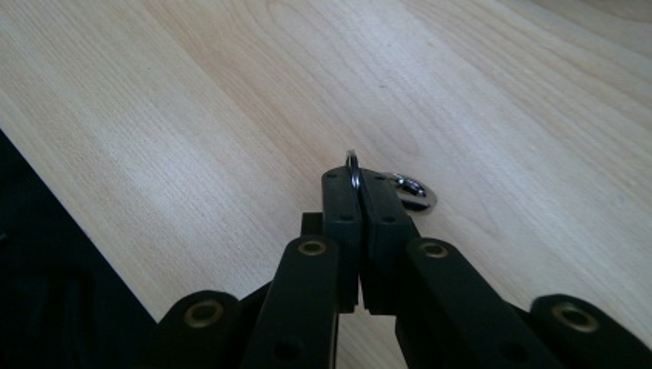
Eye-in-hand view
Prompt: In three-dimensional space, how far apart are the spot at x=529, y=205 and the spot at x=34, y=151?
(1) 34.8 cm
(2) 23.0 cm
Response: 2

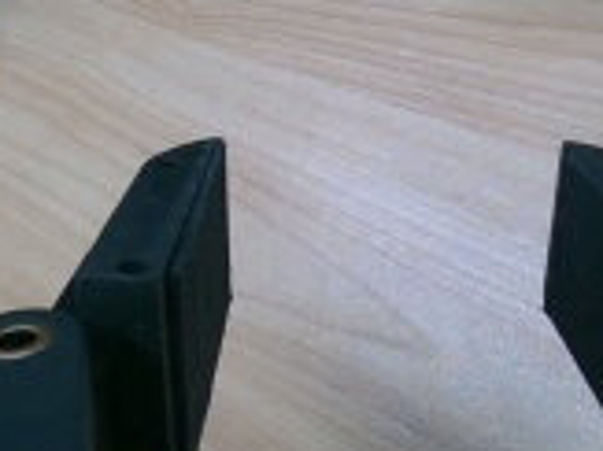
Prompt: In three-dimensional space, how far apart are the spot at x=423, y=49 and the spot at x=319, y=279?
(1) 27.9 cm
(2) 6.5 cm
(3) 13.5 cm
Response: 2

